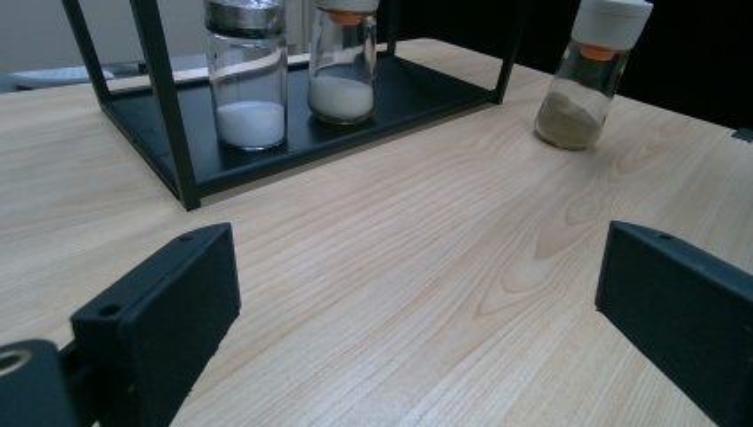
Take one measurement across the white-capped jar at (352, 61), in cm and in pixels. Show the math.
Physical size ≈ 6.1 cm
Edges: (310, 61), (376, 62)
Size in the image = √((376 − 310)² + (62 − 61)²) = 66 px
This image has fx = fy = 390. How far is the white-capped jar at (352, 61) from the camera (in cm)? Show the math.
Depth = focal length × physical size ÷ size in the image = 390 × 6.1 ÷ 66 = 36.0 cm
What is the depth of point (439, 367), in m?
0.18
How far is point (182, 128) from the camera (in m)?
0.23
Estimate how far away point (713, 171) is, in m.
0.39
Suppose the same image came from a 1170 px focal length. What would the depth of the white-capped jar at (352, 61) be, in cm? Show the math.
Depth = focal length × physical size ÷ size in the image = 1170 × 6.1 ÷ 66 = 108.1 cm
